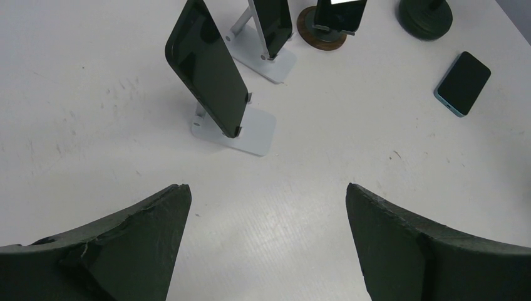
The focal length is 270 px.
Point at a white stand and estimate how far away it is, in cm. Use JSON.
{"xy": [246, 41], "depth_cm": 41.8}
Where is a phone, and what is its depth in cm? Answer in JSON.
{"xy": [459, 88], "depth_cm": 49.2}
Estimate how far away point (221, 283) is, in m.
0.315
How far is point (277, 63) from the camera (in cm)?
42.2
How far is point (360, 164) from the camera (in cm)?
40.4
